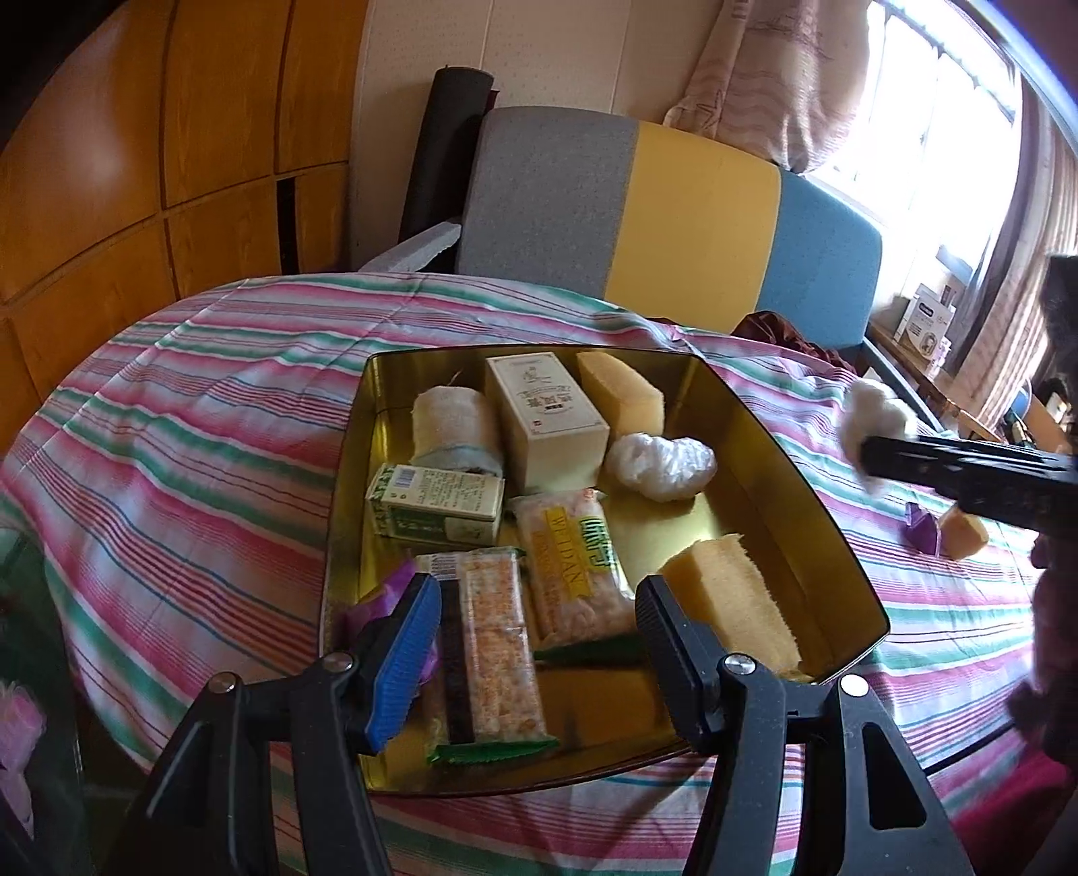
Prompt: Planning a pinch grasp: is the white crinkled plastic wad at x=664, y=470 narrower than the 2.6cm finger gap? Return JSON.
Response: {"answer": false}

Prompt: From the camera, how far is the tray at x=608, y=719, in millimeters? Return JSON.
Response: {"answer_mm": 168}

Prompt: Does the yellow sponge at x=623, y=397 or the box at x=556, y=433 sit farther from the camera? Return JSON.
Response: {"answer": "yellow sponge"}

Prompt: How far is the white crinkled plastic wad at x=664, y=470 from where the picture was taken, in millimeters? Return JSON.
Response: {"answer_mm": 255}

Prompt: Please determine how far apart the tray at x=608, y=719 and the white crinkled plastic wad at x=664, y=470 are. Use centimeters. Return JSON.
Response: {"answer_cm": 15.4}

